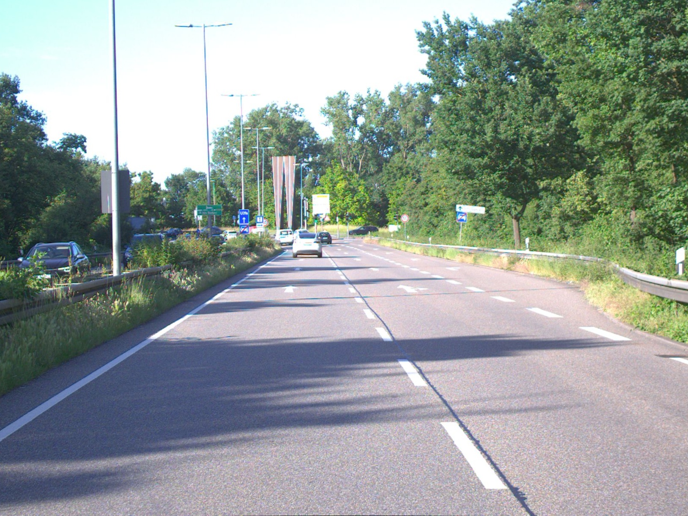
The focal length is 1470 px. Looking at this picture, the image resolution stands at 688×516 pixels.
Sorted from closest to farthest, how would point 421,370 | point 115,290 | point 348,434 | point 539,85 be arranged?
point 348,434 < point 421,370 < point 115,290 < point 539,85

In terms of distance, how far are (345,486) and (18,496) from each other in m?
1.92

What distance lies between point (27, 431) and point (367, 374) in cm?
538

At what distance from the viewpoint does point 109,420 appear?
11855 millimetres

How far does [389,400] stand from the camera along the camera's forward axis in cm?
1328

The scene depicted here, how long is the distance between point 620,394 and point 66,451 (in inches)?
227

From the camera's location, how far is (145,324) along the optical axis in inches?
944

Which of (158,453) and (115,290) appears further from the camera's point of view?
(115,290)

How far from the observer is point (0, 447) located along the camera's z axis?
409 inches

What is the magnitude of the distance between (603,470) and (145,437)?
3440 mm

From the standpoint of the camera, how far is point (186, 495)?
854 centimetres

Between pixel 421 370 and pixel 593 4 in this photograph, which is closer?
pixel 421 370

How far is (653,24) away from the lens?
36.0 metres

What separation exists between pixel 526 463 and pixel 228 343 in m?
10.8

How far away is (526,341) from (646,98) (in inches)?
818

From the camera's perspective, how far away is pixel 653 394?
13794mm

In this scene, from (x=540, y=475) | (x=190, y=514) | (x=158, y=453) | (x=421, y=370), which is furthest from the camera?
(x=421, y=370)

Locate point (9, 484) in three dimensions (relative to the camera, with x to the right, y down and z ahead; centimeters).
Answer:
(-200, 135, 882)

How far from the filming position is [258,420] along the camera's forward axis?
12.0m

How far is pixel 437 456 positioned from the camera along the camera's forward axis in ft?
33.0

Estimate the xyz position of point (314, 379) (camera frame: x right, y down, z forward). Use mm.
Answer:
(-302, 1242, 15231)

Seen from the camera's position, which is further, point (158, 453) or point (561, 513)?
point (158, 453)

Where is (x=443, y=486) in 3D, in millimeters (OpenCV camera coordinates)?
(599, 1358, 8819)
